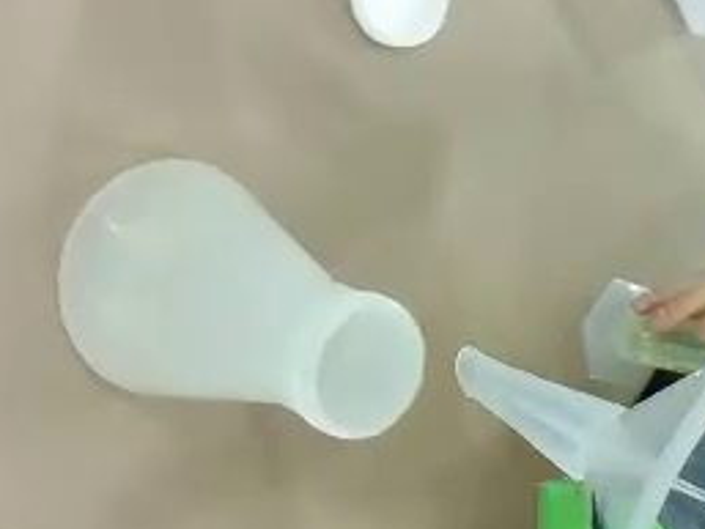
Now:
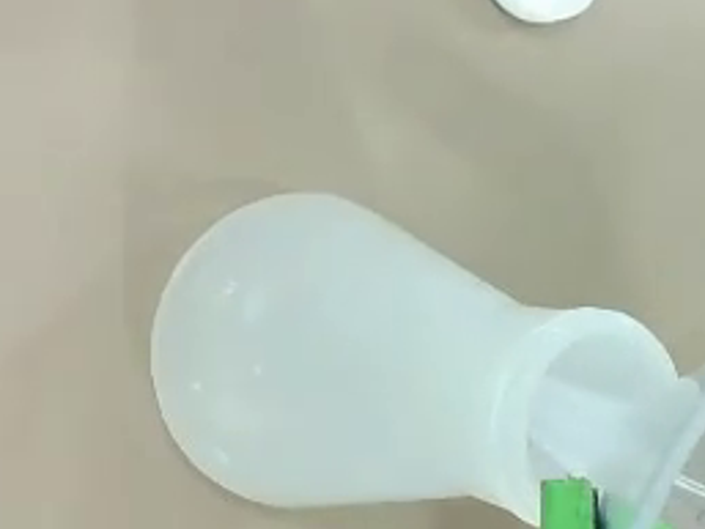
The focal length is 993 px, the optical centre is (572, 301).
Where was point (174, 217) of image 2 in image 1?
[90, 168]
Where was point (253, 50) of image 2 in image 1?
[167, 47]
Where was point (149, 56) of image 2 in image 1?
[89, 42]
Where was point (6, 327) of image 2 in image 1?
out of view
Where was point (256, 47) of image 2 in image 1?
[169, 45]
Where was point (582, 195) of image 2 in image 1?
[401, 187]
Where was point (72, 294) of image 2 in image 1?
[8, 216]
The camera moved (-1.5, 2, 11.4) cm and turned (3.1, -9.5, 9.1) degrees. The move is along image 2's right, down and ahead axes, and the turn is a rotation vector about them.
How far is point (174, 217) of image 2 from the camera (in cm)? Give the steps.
In image 1: (90, 168)
Lens distortion: too large to triangulate
Depth by eye ≈ 30.6 cm
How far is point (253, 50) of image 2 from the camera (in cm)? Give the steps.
In image 1: (167, 47)
Lens distortion: too large to triangulate
Depth by eye ≈ 31.9 cm
